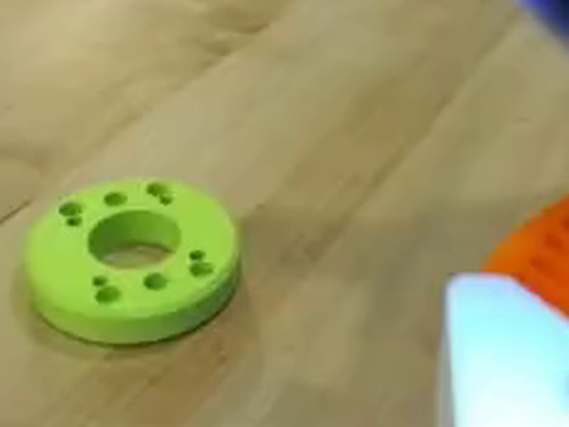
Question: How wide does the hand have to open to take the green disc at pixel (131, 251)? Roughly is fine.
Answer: 8 cm

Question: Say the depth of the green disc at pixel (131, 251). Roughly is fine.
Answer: 40 cm

